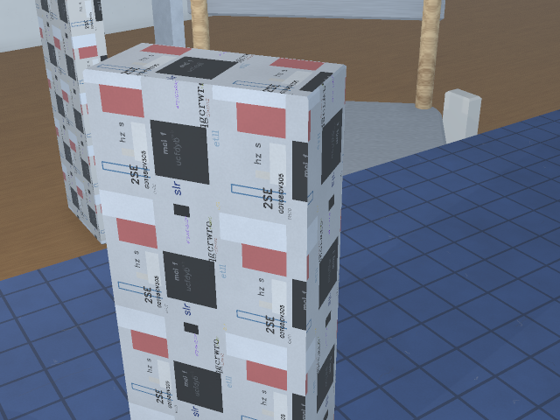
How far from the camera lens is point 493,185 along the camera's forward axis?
0.603m

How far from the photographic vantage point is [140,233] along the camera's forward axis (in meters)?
0.287

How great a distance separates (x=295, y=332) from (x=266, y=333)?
0.042 ft

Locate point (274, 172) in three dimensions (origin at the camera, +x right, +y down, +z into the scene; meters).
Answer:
(-0.002, -0.013, 0.250)

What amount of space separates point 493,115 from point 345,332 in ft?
7.278

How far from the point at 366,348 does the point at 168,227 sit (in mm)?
180

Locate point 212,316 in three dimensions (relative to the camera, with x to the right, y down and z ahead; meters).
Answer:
(-0.027, 0.043, 0.292)

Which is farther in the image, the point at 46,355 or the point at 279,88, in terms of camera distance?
the point at 46,355

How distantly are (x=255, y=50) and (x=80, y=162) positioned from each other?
5.550ft

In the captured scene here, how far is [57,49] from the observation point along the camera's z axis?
5.304 feet

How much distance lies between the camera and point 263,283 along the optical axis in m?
0.274

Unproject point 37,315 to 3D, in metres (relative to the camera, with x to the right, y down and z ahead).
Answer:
(-0.149, 0.065, 0.447)

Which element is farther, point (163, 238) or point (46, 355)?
point (46, 355)

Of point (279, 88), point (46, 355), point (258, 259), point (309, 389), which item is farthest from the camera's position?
point (46, 355)

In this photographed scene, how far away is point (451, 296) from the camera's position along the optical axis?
462 millimetres

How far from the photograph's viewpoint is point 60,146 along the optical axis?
71.34 inches

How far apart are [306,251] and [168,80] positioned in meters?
0.077

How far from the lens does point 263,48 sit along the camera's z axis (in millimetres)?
3270

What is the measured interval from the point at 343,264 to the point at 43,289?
0.652 ft

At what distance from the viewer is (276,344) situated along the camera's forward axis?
28.5 cm

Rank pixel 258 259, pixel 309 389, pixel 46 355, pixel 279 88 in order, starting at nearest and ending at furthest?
pixel 279 88
pixel 258 259
pixel 309 389
pixel 46 355

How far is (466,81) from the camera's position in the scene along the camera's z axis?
2.823 metres
